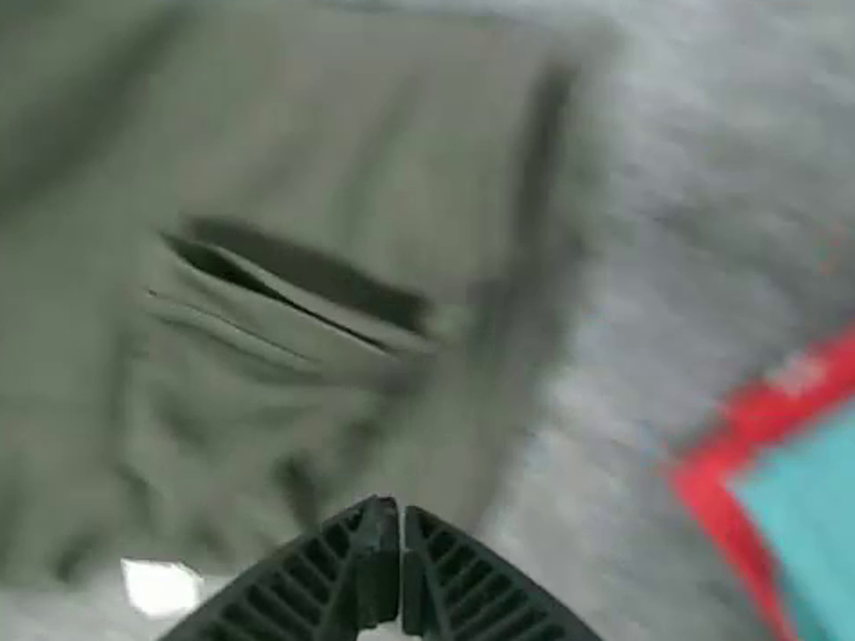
Compute the depth of the olive shirt at pixel <132, 317> in camera coordinates.
[A] 5.7 centimeters
[B] 11.2 centimeters
[C] 21.8 centimeters
[D] 2.9 centimeters
[C] 21.8 centimeters
Width across the small white label, please.
[A] 4.0 centimeters
[B] 2.1 centimeters
[B] 2.1 centimeters
Estimate the camera's range to the red shirt at pixel <798, 393>.
[A] 20.5 centimeters
[B] 35.0 centimeters
[C] 59.9 centimeters
[D] 102.4 centimeters
[A] 20.5 centimeters
